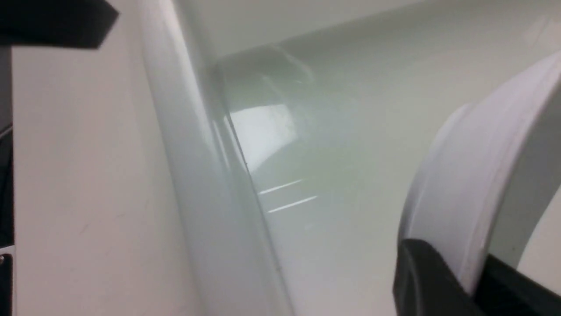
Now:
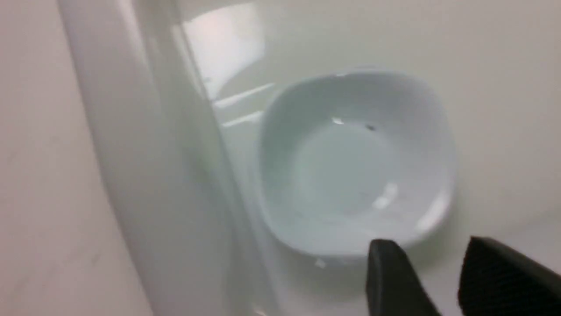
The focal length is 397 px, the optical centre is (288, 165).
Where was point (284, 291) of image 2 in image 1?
out of view
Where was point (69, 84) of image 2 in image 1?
[136, 171]
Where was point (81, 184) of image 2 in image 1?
[138, 254]
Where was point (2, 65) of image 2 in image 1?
[85, 152]
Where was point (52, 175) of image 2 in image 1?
[115, 245]
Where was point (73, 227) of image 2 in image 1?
[128, 290]
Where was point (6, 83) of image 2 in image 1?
[87, 167]
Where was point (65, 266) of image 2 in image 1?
out of view
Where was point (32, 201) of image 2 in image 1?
[97, 266]
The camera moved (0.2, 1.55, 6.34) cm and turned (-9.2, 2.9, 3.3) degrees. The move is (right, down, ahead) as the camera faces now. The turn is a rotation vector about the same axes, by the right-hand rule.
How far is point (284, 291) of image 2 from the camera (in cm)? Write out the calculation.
Same point in image 1: out of view, so can't triangulate
Depth ≈ 26.9 cm
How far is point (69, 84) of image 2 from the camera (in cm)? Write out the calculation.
Same point in image 1: (136, 171)
Lens distortion: small
Without the rotation = (136, 171) rotated by (9.2, -2.9, -3.3) degrees = (110, 116)
Parallax in x = 110 − 69 = 41 px
Pixels from centre = 110 − 288 = -178 px
Depth = (focal length × move right − pixels from centre × move ahead) ÷ parallax = (397 × 0.2 − (-178) × 6.34) ÷ 41 = (79.4 − (-1128.52)) ÷ 41 = 1207.92 ÷ 41 = 29.5 cm
